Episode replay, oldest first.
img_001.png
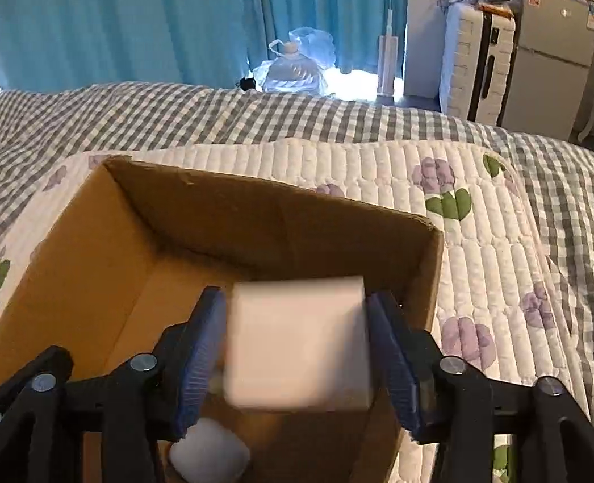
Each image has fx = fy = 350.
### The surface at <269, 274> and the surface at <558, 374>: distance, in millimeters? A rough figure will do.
232

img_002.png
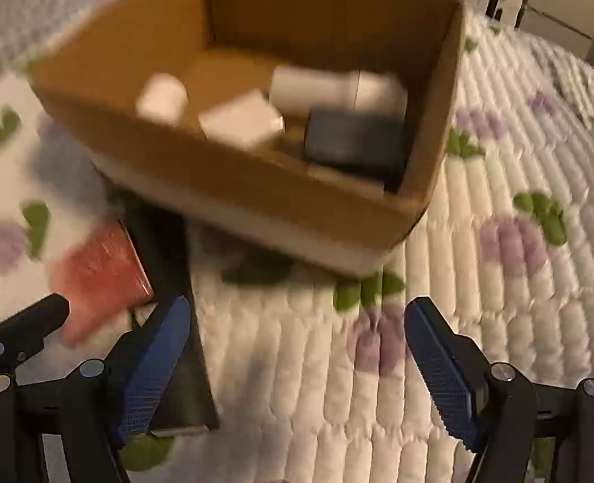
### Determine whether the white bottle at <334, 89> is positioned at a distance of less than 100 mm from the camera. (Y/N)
N

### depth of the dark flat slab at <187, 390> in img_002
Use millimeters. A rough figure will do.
165

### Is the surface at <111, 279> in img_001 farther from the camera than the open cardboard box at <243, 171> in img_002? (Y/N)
Y

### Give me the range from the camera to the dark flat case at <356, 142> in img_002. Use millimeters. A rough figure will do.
209

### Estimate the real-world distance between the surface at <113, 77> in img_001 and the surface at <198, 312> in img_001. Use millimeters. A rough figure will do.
1289

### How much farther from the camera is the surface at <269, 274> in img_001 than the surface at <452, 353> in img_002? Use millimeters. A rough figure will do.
185

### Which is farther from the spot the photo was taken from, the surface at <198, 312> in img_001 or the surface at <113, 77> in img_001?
surface at <113, 77> in img_001

